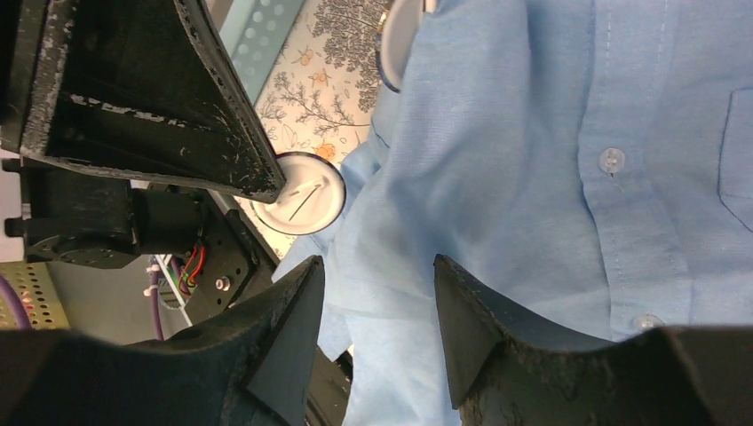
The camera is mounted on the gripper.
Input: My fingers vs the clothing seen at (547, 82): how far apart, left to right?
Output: right by 0.074 m
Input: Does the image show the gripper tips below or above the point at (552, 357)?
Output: above
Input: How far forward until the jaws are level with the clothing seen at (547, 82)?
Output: 0.072 m
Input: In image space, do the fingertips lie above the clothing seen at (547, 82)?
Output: no
